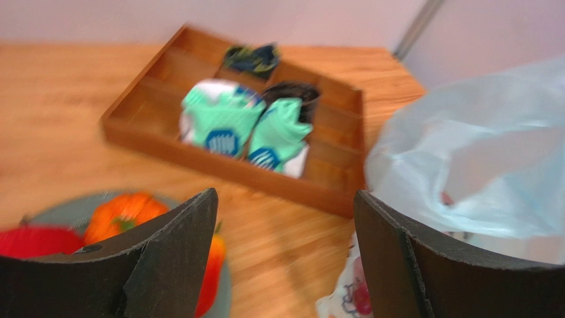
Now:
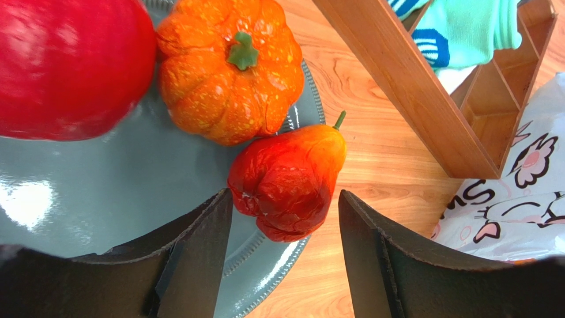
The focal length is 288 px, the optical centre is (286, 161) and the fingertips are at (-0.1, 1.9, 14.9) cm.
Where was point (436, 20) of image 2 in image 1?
[261, 141]
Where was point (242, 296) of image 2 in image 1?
out of view
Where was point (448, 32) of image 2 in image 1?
[270, 143]
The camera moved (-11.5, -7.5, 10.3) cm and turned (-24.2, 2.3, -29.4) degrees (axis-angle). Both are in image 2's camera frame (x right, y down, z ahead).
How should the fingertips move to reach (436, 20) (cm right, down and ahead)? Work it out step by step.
In image 1: (261, 141)
Lens distortion: small
With the camera's turn undone = (261, 141) rotated by (24.2, -2.3, 29.4) degrees = (294, -3)
Parallax in x = 294 - 436 = -142 px
Pixels from centre = 294 - 286 = 8 px
Depth = (focal length * move right - pixels from centre * move ahead) / parallax = (288 * (-11.5) - 8 * 10.3) / (-142) = (-3312 - 82.4) / (-142) = -3394.4 / (-142) = 23.9 cm
Right of the camera ~ 12.6 cm
Down from the camera ~ -11.8 cm
From the fingertips = (right, down, depth) - fingertips = (12.6, -11.8, 23.9) - (-0.1, 1.9, 14.9) = (12.7, -13.7, 9.0) cm
Between the fingers? no
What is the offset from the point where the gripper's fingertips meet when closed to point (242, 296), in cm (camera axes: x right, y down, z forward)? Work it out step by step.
In image 1: out of view, so can't triangulate
Depth by eye ~ 17.5 cm
Right of the camera = (x - centre x) * depth / focal length = (242 - 286) * 17.5 / 288 = -2.7 cm
Down from the camera = (y - centre y) * depth / focal length = (296 - 161) * 17.5 / 288 = 8.2 cm
From the fingertips = (right, down, depth) - fingertips = (-2.7, 8.2, 17.5) - (-0.1, 1.9, 14.9) = (-2.6, 6.3, 2.6) cm
Between the fingers? no
